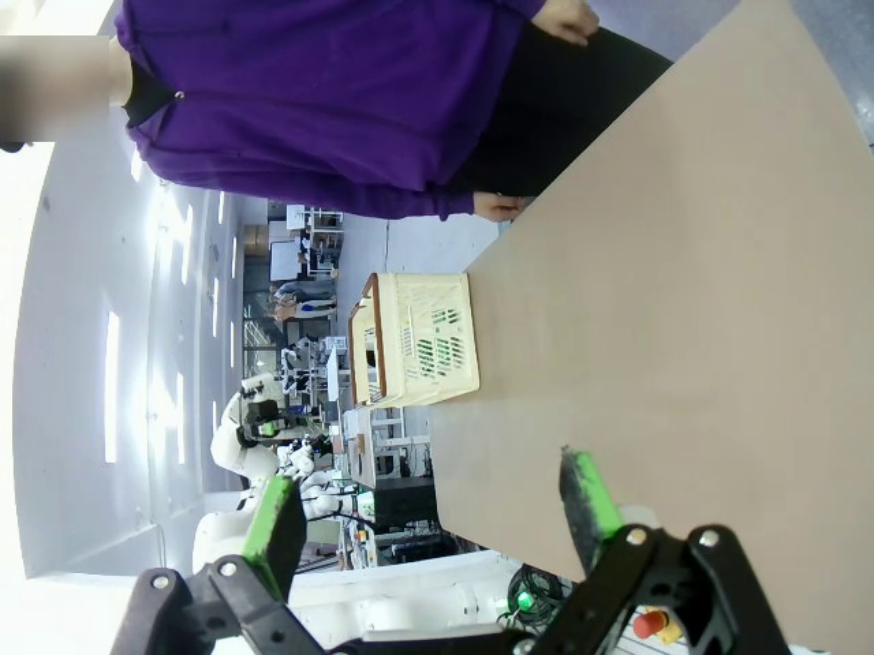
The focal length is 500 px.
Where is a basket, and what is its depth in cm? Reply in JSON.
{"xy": [414, 319], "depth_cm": 87.0}
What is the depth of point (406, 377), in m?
0.841
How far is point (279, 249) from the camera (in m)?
4.935
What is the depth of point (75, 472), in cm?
236.0
